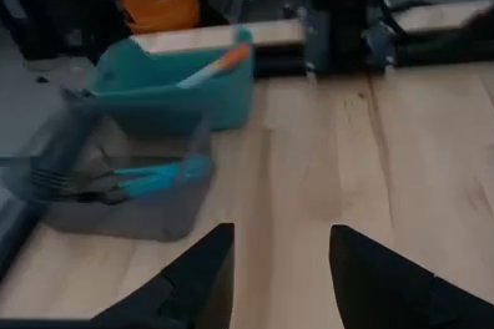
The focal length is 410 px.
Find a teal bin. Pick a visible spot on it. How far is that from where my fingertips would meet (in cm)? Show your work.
Where the fingertips would meet: at (289, 247), depth ≈ 11.0 cm
Teal bin: at (137, 75), depth ≈ 60.3 cm
Forward = object depth − fingertip depth = 60.3 − 11.0 = 49.3 cm
Right of the fingertips ≈ -18.1 cm
Down from the fingertips ≈ -17.1 cm
Straight-line distance = √(forward² + right² + down²) = √(49.3² + (-18.1)² + (-17.1)²) = 55.2 cm
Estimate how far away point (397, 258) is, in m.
0.08
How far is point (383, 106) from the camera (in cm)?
51.2
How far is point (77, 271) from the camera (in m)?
0.40
